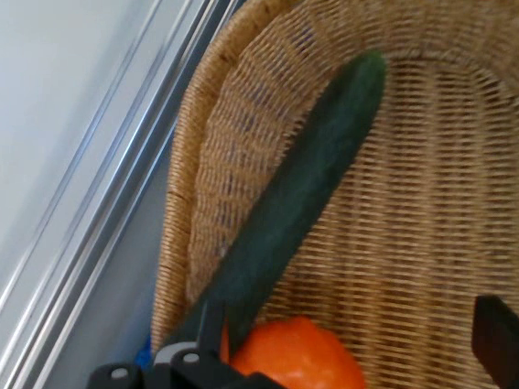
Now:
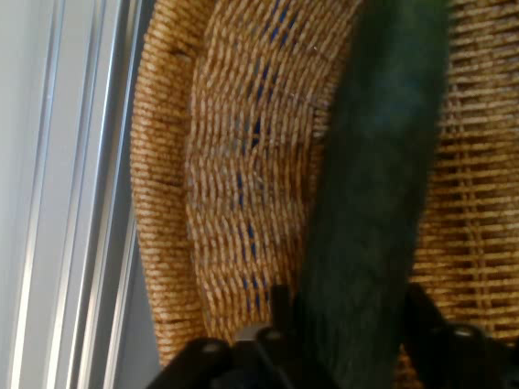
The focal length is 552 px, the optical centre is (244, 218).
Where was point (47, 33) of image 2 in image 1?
[128, 46]
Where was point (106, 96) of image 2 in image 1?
[156, 94]
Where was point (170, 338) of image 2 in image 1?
[173, 204]
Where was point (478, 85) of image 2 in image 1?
[377, 129]
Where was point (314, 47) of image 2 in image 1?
[295, 86]
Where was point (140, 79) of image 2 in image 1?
[200, 63]
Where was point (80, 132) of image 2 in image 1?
[129, 111]
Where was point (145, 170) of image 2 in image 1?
[188, 111]
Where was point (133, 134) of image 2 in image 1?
[187, 91]
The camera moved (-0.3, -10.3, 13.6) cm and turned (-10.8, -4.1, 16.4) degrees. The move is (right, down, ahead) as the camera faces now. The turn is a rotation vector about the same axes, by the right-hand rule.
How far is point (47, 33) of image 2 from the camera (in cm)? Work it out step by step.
Same point in image 1: (128, 46)
Lens distortion: small
Without the rotation = (128, 46) rotated by (10.8, 4.1, -16.4) degrees = (100, -33)
Disparity in y = -33 − 33 = -66 px
Pixels from centre = -33 − 218 = -251 px
Depth = (focal length × move down − pixels from centre × move ahead) / disparity = (552 × (-10.3) − (-251) × 13.6) / (-66) = (-5685.6 − (-3413.6)) / (-66) = -2272 / (-66) = 34.4 cm
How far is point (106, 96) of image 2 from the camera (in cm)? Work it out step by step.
Same point in image 1: (156, 94)
Lens distortion: small
Without the rotation = (156, 94) rotated by (10.8, 4.1, -16.4) degrees = (144, 9)
Disparity in y = 9 − 96 = -87 px
Pixels from centre = 9 − 218 = -209 px
Depth = (focal length × move down − pixels from centre × move ahead) / disparity = (552 × (-10.3) − (-209) × 13.6) / (-87) = (-5685.6 − (-2842.4)) / (-87) = -2843.2 / (-87) = 32.7 cm
